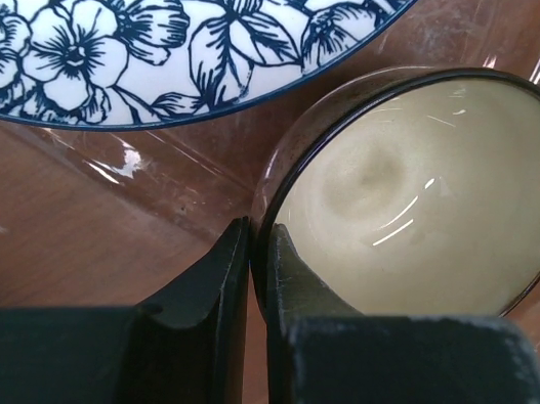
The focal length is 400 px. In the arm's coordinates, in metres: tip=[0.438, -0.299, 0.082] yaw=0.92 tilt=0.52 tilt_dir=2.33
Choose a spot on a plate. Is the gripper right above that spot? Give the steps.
Plate: pixel (153, 5)
Going straight down, the gripper lands at: (253, 170)
Gap right in the picture ≈ -0.030 m
Gap up in the picture ≈ 0.075 m
Picture right, in the arm's axes = (cos(yaw), sin(yaw)) = (cos(0.92), sin(0.92)) = (0.606, 0.796)
Picture up, in the arm's axes = (-sin(yaw), cos(yaw)) = (-0.796, 0.606)
Move = gap right × picture right + gap up × picture up = -0.030 × (0.606, 0.796) + 0.075 × (-0.796, 0.606) = (-0.078, 0.022) m
New position = tip + move = (0.438, -0.299) + (-0.078, 0.022) = (0.360, -0.277) m
Length of the move = √((-0.078)² + 0.022²) = 0.081 m
Lined up (within 0.02 m)? 0.081 ≥ 0.02, so no
